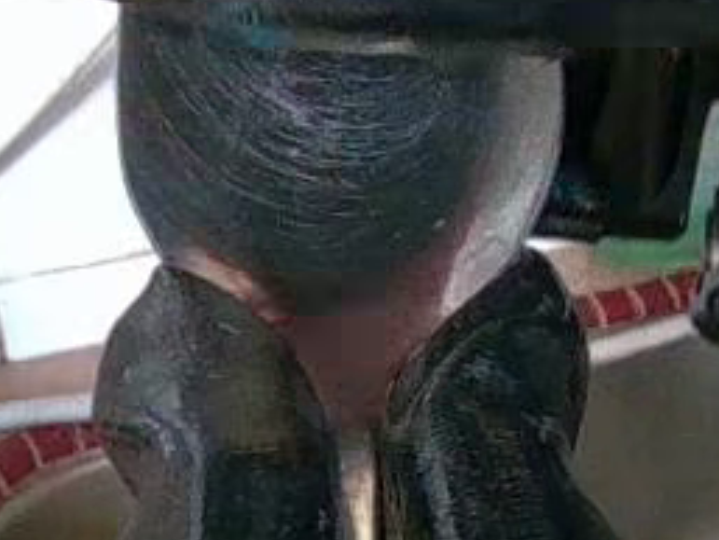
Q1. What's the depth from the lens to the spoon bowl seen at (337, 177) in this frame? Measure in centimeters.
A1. 8.9 centimeters from the camera.

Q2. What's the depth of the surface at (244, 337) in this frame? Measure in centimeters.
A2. 8.6 centimeters from the camera.

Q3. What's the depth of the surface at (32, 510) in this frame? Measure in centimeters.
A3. 38.7 centimeters from the camera.

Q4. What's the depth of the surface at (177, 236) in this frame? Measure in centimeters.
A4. 9.6 centimeters from the camera.

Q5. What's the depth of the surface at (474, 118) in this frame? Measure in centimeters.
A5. 8.9 centimeters from the camera.

